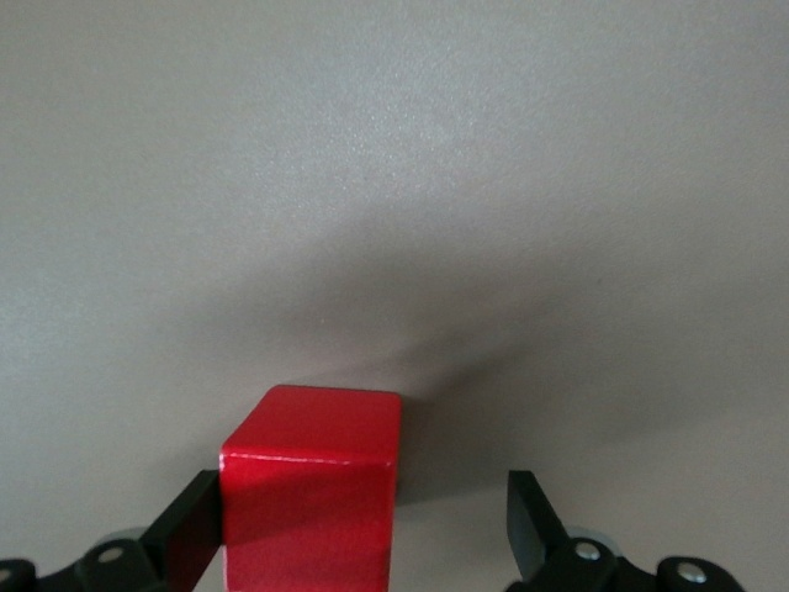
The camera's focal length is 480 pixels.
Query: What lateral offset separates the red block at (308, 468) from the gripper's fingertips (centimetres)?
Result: Left by 1.4 cm
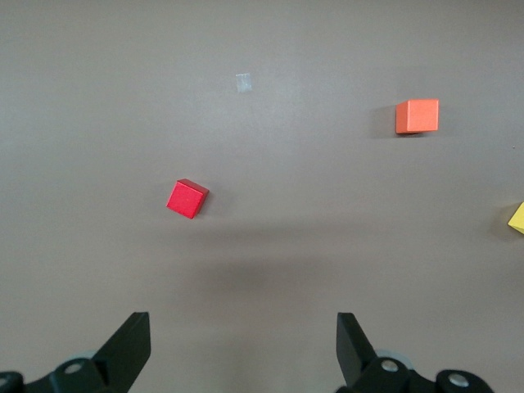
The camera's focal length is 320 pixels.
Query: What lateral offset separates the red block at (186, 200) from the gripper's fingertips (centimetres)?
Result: Left by 11.9 cm
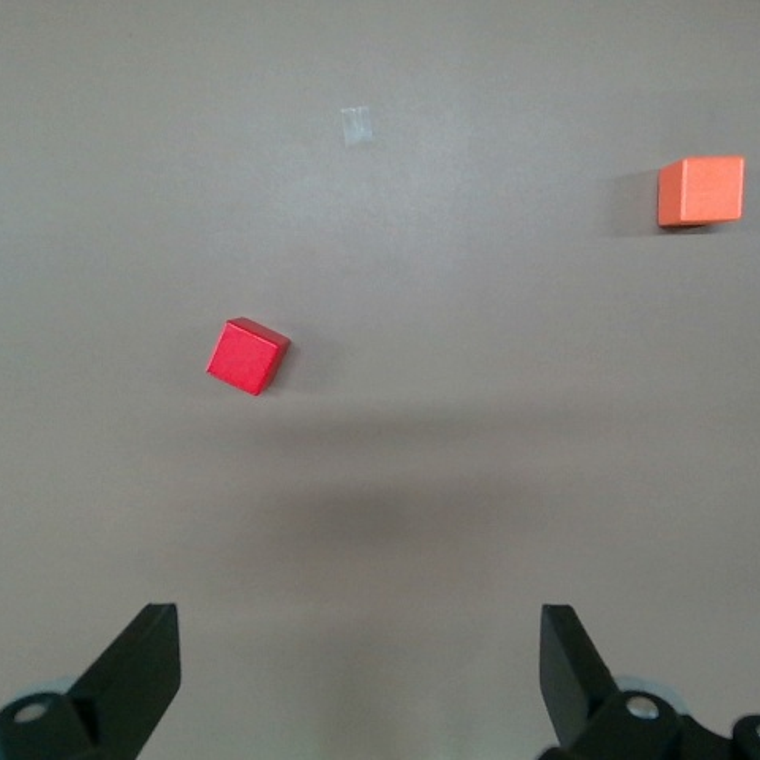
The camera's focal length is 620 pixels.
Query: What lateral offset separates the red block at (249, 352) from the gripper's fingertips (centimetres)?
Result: Left by 11.7 cm
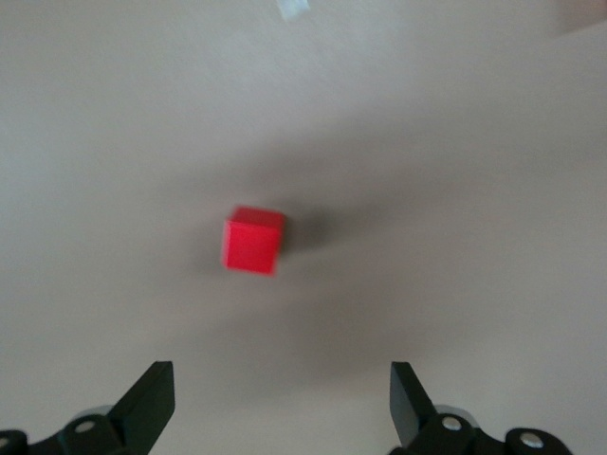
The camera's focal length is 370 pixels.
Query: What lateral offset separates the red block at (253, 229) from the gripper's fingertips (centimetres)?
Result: Left by 3.8 cm
